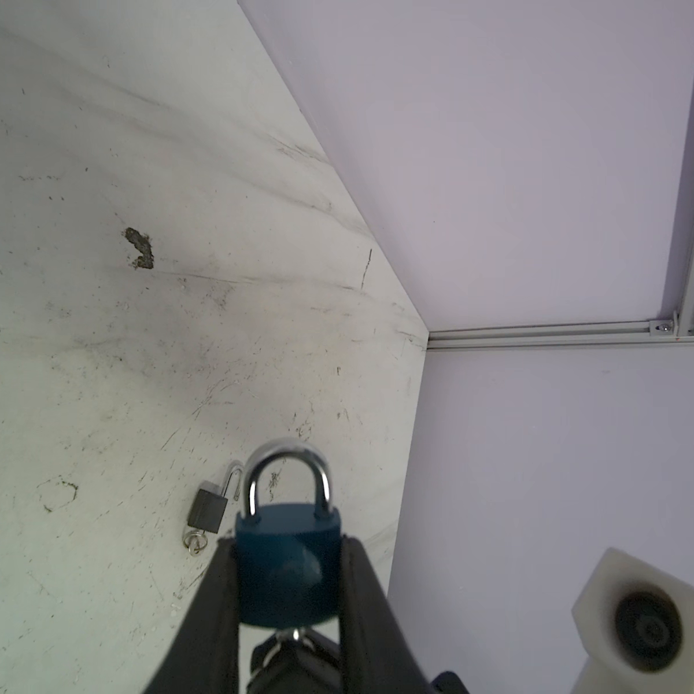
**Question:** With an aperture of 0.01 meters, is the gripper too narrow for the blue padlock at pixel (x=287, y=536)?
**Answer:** yes

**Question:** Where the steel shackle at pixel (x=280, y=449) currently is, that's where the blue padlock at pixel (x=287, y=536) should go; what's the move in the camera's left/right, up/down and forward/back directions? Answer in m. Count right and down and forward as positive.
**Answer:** [-0.002, -0.017, +0.003]

